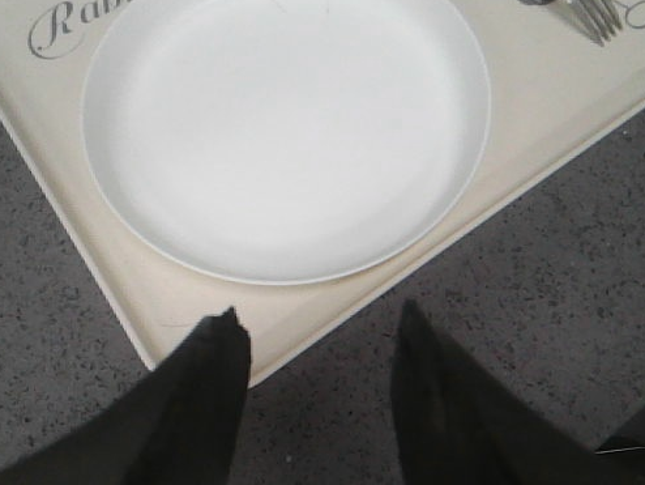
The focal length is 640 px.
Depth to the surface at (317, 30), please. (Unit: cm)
32.3
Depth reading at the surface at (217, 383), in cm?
10.9
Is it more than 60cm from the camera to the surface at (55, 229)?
No
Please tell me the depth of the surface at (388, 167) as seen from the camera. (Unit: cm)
29.3
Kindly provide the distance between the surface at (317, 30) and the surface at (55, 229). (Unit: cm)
16.0
